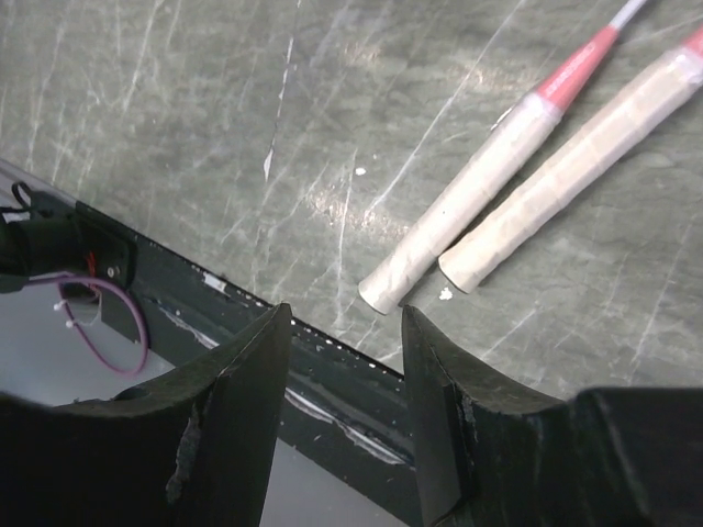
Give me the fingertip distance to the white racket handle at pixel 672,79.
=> around 19.1 centimetres
